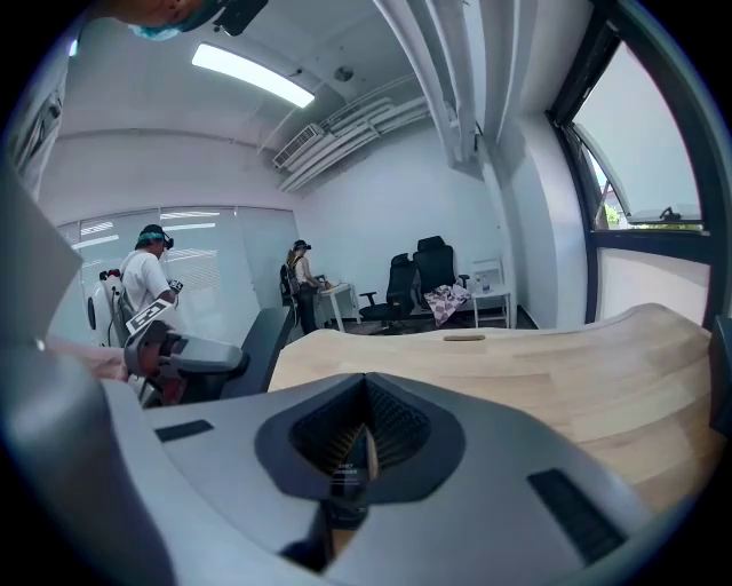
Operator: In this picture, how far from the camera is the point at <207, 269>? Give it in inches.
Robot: The point at <207, 269> sits about 73.1 inches away.
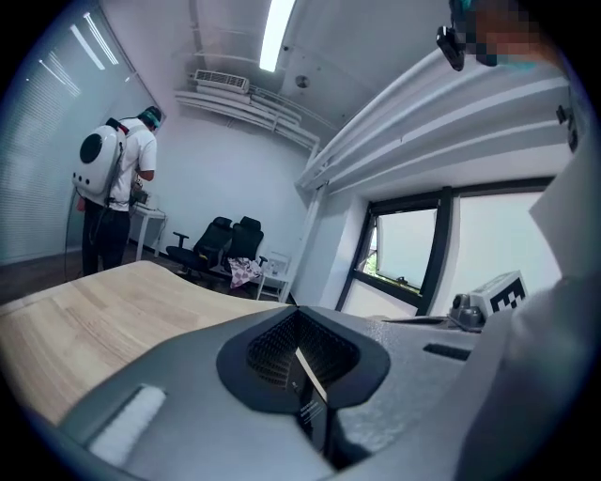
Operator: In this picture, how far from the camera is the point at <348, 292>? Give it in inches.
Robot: The point at <348, 292> sits about 63.8 inches away.
